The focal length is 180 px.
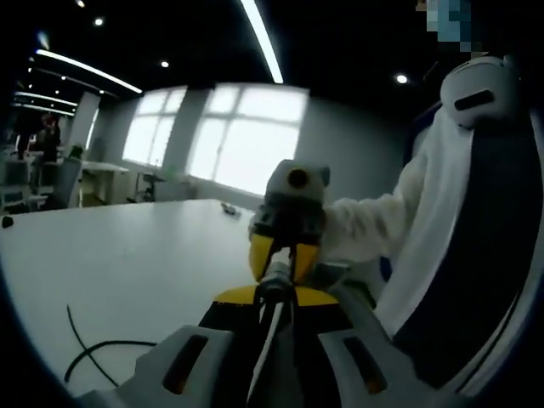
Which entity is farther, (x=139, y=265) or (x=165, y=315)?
(x=139, y=265)

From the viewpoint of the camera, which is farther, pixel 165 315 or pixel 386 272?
pixel 386 272

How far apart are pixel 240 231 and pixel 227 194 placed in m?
1.488

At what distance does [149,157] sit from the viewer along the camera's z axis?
2738 millimetres

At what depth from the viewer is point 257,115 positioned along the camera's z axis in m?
2.434

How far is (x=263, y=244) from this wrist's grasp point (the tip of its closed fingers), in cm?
5.2

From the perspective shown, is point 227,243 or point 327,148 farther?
point 327,148

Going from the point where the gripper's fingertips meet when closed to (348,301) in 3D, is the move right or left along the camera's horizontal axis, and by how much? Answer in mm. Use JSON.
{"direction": "right", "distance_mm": 127}

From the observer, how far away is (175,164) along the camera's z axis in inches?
102.62

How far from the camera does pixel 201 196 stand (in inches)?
104.98

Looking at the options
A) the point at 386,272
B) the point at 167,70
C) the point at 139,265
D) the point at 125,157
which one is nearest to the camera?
the point at 139,265

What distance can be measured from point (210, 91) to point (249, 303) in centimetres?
325.4

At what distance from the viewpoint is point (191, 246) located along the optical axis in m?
0.756

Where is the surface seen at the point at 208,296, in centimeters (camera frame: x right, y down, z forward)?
(-20.0, 27.4, 47.0)

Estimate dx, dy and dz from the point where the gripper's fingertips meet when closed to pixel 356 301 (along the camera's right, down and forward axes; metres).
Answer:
(0.140, 0.109, 0.144)

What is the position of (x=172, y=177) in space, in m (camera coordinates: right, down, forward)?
(-1.691, -0.473, 2.623)

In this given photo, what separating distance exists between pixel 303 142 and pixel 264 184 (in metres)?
0.790

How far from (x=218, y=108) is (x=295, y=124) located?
4.198 feet

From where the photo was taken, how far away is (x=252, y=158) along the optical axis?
8.200 feet

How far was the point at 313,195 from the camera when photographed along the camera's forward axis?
0.225m

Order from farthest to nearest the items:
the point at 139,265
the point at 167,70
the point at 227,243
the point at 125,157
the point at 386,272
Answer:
the point at 125,157
the point at 167,70
the point at 386,272
the point at 227,243
the point at 139,265

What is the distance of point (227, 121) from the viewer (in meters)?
2.508

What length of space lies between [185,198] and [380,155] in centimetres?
254.7

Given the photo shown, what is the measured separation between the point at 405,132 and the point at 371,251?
9.153 feet

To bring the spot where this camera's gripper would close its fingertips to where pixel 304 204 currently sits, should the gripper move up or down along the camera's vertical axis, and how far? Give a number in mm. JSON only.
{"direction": "up", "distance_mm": 60}

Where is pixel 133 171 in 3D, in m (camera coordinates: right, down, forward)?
(-2.723, -0.665, 2.645)

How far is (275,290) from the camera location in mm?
101
